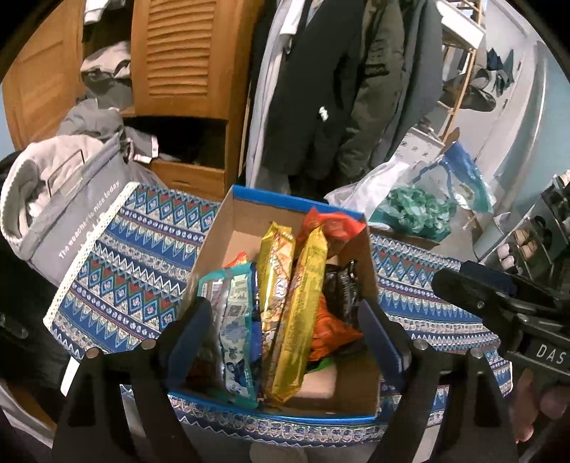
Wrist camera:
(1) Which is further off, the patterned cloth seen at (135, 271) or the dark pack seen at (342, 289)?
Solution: Between the patterned cloth seen at (135, 271) and the dark pack seen at (342, 289), the object deeper in the scene is the patterned cloth.
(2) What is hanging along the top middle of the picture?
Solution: Several dark jackets and other clothes are hanging there.
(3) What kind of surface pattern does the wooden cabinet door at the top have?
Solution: Horizontal slats
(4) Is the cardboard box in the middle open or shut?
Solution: Open at the top
